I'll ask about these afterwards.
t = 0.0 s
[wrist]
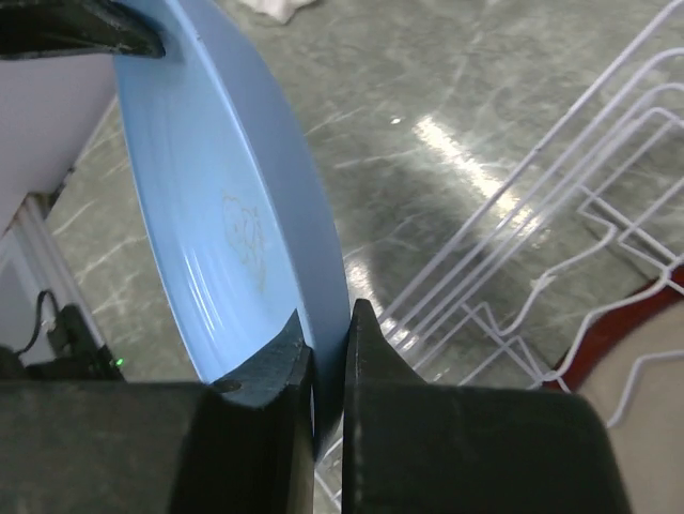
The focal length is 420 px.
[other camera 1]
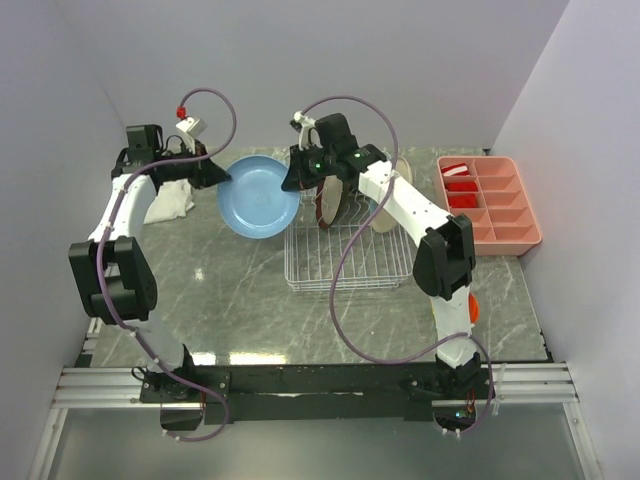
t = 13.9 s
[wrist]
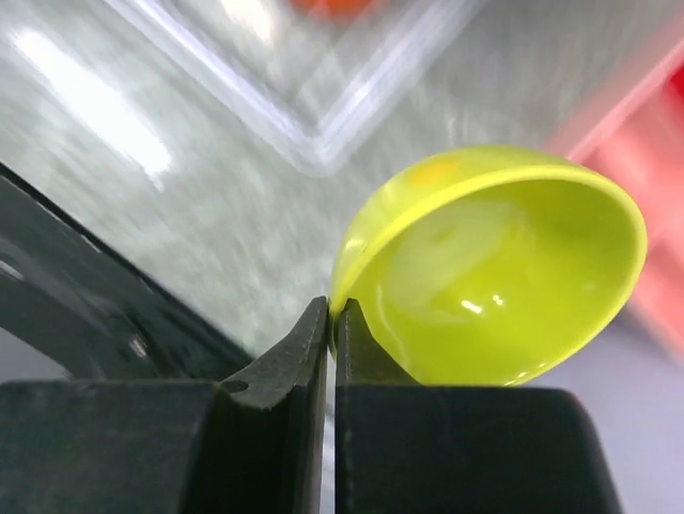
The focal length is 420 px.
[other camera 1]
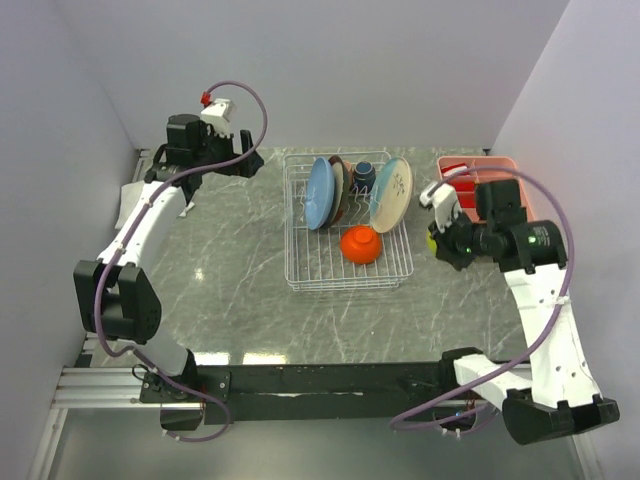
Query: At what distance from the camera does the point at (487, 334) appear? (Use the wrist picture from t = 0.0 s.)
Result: 0.317 m
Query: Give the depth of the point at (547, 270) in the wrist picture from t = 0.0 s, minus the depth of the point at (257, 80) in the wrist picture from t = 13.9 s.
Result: -0.052 m
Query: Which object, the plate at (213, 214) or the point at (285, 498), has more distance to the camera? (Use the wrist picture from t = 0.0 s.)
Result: the plate at (213, 214)
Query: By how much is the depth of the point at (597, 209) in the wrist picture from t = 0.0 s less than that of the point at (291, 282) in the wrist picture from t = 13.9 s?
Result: 0.114 m
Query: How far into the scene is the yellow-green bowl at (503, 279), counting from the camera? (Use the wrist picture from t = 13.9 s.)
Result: 0.187 m
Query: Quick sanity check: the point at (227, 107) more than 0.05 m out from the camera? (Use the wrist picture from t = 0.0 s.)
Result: yes
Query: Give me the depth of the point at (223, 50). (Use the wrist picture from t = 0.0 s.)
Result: 0.098 m
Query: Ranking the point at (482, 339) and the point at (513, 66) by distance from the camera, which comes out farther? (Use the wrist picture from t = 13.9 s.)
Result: the point at (513, 66)
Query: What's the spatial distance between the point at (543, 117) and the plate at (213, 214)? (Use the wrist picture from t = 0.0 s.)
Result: 0.244 m
